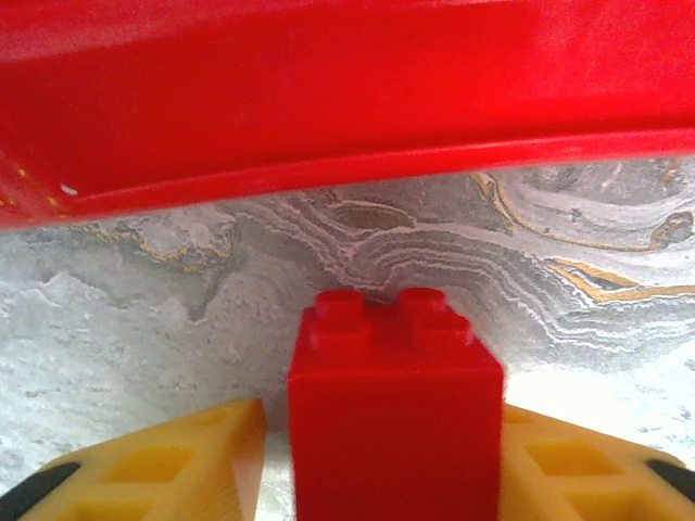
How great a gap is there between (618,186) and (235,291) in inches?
3.28

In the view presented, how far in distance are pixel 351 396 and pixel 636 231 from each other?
73 millimetres

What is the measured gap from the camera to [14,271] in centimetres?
8.6

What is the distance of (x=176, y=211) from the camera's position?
0.086m

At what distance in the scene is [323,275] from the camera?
0.089 meters

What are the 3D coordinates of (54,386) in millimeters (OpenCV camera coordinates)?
(-65, 27, 91)

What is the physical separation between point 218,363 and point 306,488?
3.8 centimetres

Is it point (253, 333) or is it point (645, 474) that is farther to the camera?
point (253, 333)

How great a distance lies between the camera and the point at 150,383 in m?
0.092

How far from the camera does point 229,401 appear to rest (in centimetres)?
8.6

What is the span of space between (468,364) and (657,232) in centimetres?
6.1

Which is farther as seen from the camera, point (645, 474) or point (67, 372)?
point (67, 372)

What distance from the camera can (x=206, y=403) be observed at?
0.094 meters

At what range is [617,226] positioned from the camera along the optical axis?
90 mm

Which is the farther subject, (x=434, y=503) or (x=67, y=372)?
(x=67, y=372)

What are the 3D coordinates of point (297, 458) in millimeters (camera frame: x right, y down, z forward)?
(-8, 29, 62)

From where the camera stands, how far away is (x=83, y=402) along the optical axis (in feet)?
0.303
